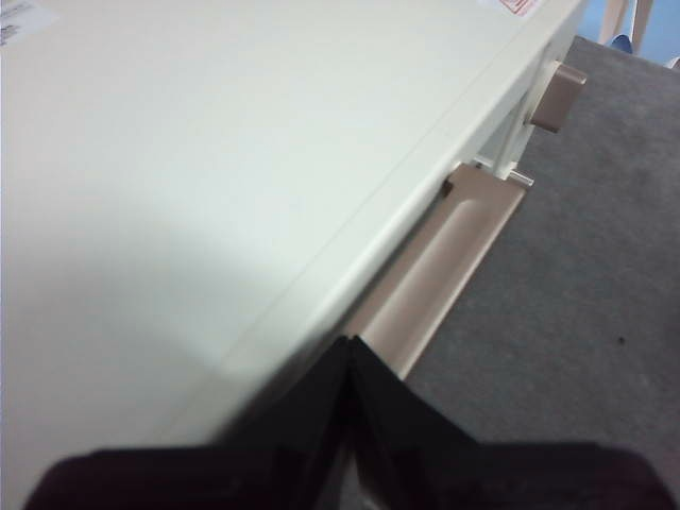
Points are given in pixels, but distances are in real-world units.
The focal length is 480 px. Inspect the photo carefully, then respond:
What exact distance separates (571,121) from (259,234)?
44.2 centimetres

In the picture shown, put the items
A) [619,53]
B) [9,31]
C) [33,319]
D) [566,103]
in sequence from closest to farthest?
[33,319]
[9,31]
[566,103]
[619,53]

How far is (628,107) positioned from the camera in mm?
504

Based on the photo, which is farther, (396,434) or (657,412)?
(657,412)

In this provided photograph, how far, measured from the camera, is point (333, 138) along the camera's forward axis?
0.170 meters

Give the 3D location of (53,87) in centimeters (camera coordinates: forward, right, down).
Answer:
(18.1, -11.0, -6.3)

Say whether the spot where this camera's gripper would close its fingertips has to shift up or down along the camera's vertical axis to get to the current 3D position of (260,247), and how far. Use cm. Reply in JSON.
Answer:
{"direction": "up", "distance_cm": 3.2}

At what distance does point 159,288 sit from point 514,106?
176 mm

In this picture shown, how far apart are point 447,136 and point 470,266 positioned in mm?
49

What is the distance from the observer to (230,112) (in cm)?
17.6

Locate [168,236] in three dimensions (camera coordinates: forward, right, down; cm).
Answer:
(14.8, -5.5, -0.6)

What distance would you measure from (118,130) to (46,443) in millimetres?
104

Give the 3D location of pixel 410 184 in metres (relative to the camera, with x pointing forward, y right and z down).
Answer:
(0.160, 0.021, -0.024)

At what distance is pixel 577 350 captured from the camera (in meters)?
0.348

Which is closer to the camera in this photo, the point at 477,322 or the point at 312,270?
the point at 312,270

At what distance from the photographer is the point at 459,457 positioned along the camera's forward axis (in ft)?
0.182

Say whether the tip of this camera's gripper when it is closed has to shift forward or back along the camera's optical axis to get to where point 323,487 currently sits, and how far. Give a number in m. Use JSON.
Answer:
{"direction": "back", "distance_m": 0.034}

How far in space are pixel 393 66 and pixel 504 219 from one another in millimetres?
77

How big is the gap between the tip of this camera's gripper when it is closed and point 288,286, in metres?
0.032

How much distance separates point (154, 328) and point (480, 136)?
133 millimetres

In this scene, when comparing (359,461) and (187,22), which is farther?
(187,22)

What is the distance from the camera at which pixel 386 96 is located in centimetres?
18.2

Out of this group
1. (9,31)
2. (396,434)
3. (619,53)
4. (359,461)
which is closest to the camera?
(396,434)

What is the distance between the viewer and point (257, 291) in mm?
139

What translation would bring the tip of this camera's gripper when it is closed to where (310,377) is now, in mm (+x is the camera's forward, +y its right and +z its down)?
(-19, -9, -3)

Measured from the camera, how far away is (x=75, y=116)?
17.3cm

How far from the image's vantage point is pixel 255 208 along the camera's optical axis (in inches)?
6.05
